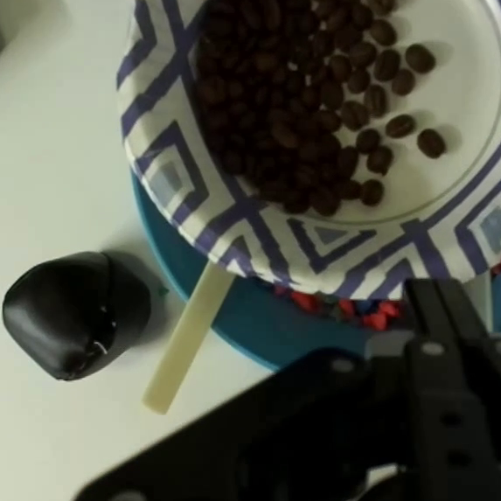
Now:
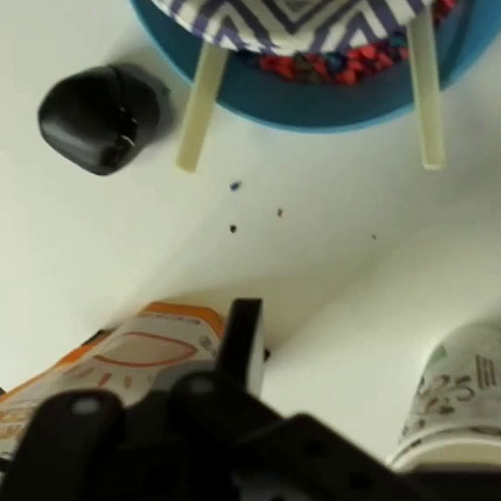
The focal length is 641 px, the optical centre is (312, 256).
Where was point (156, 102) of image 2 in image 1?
[149, 303]
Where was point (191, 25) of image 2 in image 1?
[194, 240]
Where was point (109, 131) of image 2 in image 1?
[82, 332]
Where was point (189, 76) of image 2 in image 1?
[185, 291]
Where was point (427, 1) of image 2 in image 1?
[492, 262]
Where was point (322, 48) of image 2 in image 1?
[352, 295]
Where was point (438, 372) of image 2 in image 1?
out of view
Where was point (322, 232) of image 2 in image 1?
hidden
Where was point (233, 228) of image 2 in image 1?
hidden
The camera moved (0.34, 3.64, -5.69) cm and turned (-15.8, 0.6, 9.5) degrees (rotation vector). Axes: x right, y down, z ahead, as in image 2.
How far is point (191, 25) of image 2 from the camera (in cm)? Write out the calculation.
Same point in image 1: (194, 240)
Lens distortion: small
With the camera's turn undone = (194, 240) rotated by (15.8, -0.6, -9.5) degrees = (166, 80)
Parallax in y = 80 - 25 = 55 px
Pixels from centre = 80 - 256 = -176 px
Depth = (focal length * move down - pixels from centre * move ahead) / parallax = (641 * 3.64 - (-176) * (-5.69)) / 55 = (2333.24 - 1001.44) / 55 = 1331.8 / 55 = 24.2 cm
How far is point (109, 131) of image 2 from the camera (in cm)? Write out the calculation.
Same point in image 1: (82, 332)
Lens distortion: small
With the camera's turn undone = (82, 332) rotated by (15.8, -0.6, -9.5) degrees = (76, 193)
Parallax in y = 193 - 131 = 62 px
Pixels from centre = 193 - 256 = -63 px
Depth = (focal length * move down - pixels from centre * move ahead) / parallax = (641 * 3.64 - (-63) * (-5.69)) / 62 = (2333.24 - 358.47) / 62 = 1974.77 / 62 = 31.9 cm
